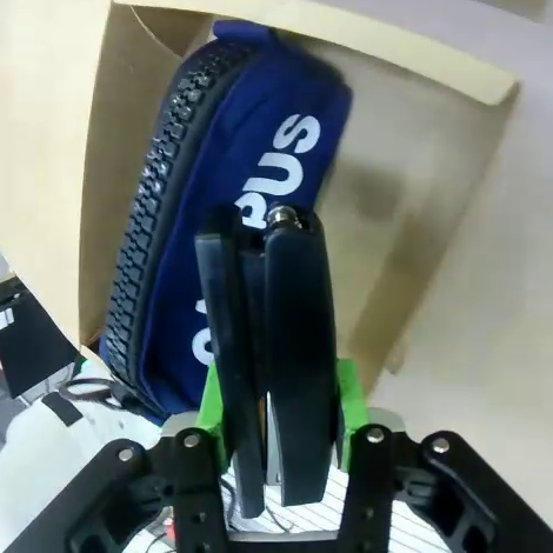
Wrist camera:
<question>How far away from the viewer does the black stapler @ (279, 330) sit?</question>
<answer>11.2 cm</answer>
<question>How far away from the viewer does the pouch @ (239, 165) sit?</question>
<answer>18.6 cm</answer>
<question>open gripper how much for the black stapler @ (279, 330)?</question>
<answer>3.4 cm</answer>
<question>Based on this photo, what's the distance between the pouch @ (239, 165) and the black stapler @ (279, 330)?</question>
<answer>9.9 cm</answer>
